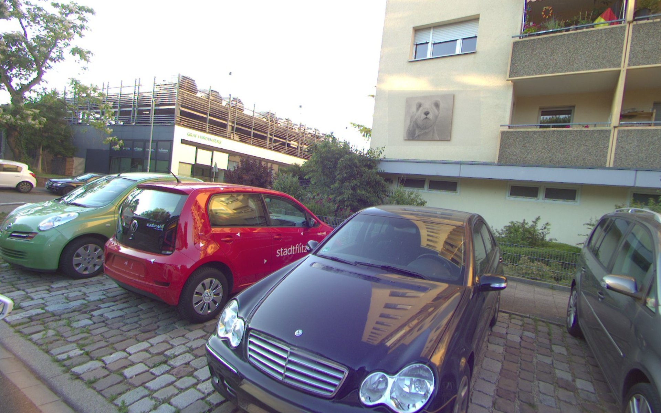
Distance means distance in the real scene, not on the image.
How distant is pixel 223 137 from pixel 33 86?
14674mm

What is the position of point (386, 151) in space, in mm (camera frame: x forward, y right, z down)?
(13548, 2186, -2469)

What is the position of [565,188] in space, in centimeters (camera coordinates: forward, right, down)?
(1038, 715, -81)

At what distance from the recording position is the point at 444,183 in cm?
1245

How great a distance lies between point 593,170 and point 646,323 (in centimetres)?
892

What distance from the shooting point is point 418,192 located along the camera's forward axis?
1291 centimetres

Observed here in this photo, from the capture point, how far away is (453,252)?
3.71 metres

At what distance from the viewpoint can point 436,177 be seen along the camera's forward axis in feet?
40.7

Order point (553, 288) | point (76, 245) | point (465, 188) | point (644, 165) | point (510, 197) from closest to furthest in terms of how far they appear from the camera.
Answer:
point (76, 245), point (553, 288), point (644, 165), point (510, 197), point (465, 188)

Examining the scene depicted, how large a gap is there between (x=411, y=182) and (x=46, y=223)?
36.5 feet

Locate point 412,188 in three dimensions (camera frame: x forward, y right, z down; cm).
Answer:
(1307, 311, -101)

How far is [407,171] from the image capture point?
40.5 feet

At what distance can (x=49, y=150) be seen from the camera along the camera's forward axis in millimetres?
29157

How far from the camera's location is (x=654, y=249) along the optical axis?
2.68 m

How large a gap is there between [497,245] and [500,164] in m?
7.26

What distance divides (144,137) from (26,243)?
93.7 ft

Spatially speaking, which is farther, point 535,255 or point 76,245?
point 535,255

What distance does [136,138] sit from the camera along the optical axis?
30.0 meters

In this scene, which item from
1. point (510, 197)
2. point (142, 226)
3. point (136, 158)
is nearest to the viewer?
point (142, 226)

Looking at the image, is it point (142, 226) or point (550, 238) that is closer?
point (142, 226)

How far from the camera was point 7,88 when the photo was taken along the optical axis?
19.9 m

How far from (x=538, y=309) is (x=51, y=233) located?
23.1 feet

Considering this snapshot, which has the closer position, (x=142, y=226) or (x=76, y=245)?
(x=142, y=226)
